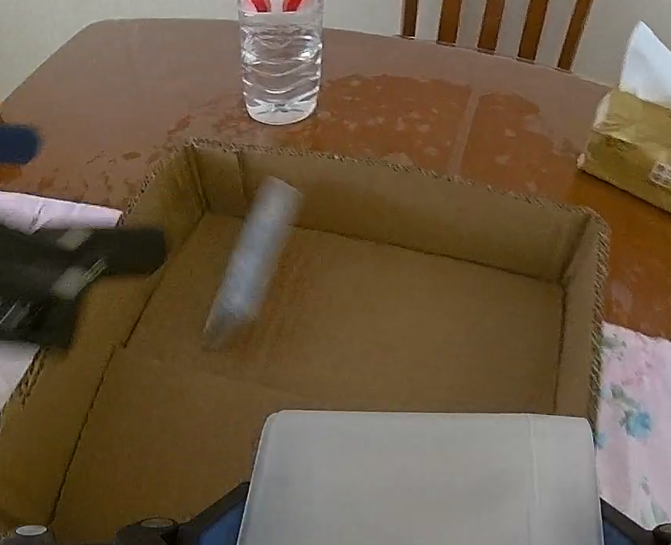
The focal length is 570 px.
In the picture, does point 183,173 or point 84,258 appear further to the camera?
point 183,173

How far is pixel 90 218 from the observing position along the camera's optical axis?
0.401m

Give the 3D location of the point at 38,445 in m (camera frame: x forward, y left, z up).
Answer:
(0.248, 0.148, -0.077)

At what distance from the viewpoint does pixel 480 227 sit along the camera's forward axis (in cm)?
32.7

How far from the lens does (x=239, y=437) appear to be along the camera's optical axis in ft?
0.924

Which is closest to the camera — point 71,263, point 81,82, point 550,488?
point 550,488

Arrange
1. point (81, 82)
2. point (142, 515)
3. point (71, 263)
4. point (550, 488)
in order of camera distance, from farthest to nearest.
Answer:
point (81, 82) → point (142, 515) → point (71, 263) → point (550, 488)

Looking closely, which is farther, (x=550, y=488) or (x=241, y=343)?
(x=241, y=343)

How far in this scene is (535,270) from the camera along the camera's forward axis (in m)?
0.338

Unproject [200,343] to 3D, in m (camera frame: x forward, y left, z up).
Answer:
(0.318, 0.076, -0.038)

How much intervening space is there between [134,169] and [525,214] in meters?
0.302

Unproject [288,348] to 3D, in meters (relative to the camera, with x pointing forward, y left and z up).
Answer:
(0.316, 0.026, -0.041)

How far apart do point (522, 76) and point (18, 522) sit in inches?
21.01

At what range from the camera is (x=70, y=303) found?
12.5cm

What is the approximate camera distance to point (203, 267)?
1.158 ft

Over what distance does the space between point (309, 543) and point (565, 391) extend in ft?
0.677

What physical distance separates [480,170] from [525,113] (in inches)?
3.85

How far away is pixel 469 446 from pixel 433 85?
17.38 inches

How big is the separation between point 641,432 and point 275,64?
360mm

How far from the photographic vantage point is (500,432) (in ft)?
0.386

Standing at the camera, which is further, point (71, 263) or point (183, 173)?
point (183, 173)

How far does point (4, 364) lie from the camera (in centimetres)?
32.9

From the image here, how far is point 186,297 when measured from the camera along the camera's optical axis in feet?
1.111
